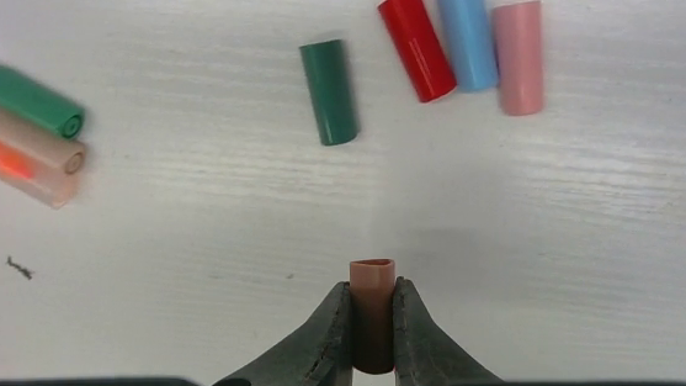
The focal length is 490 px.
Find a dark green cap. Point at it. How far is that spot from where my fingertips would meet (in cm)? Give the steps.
Where the fingertips would meet: pixel (375, 293), depth: about 14.9 cm
Dark green cap: pixel (325, 65), depth: about 14.3 cm
Ahead = object depth - fingertip depth = 14.3 - 14.9 = -0.6 cm
Right of the fingertips: about -1.5 cm
Down from the fingertips: about -6.8 cm
Distance = sqrt(ahead^2 + right^2 + down^2) = sqrt((-0.6)^2 + (-1.5)^2 + (-6.8)^2) = 7.0 cm
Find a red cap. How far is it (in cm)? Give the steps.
Position in the image: (405, 16)
Edge pixels: (399, 53), (436, 37)
Size in pixels = sqrt((436 - 399)^2 + (53 - 37)^2) = 40 px
True size: about 1.1 cm
Distance = focal length * true size / size in pixels = 490 * 1.1 / 40 = 13.5 cm
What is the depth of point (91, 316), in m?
0.200
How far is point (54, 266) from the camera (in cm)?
19.2
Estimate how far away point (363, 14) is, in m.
0.144
